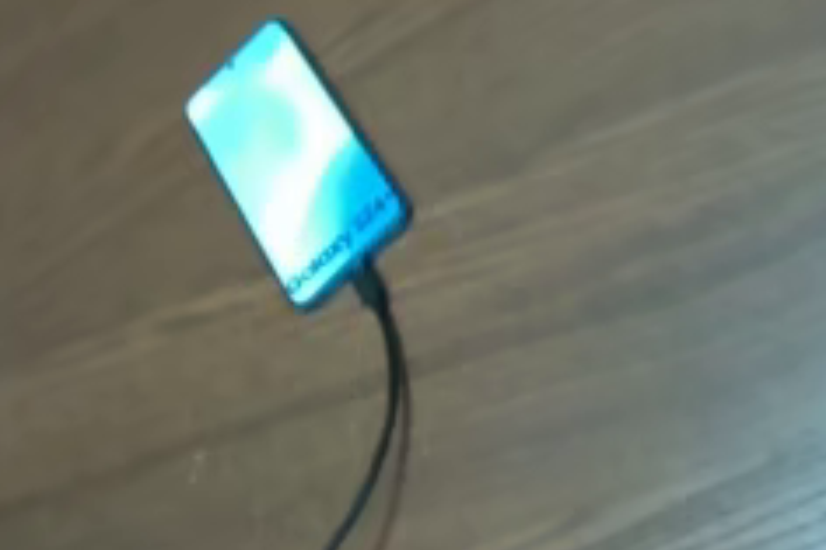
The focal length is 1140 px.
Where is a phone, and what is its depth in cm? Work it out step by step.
Pixel: (320, 201)
Edges: (236, 200), (353, 122)
Apparent size = sqrt((353 - 236)**2 + (200 - 122)**2) = 141 px
Physical size ~ 7.4 cm
Depth = focal length * physical size / apparent size = 1140 * 7.4 / 141 = 59.8 cm
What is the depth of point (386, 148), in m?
0.555
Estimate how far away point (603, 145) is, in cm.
50.2
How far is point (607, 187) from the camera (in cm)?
49.6
